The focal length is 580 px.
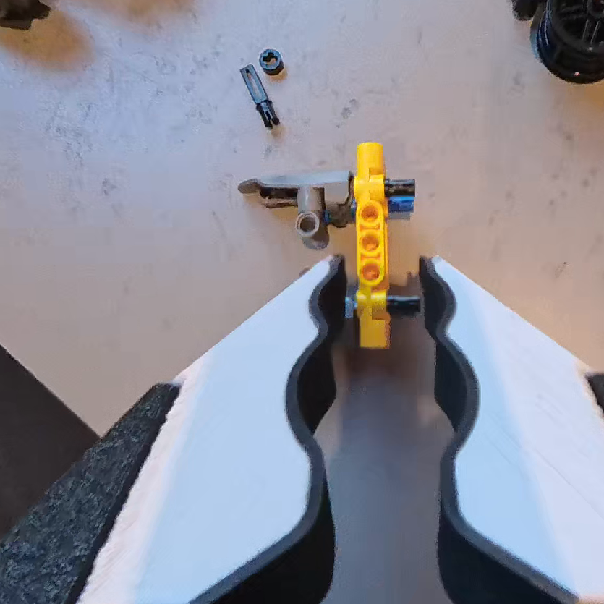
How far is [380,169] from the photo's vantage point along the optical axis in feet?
0.534

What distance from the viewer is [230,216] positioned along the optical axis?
0.662 ft

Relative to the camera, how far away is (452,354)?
10.0 cm

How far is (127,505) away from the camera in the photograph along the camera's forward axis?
0.253 ft
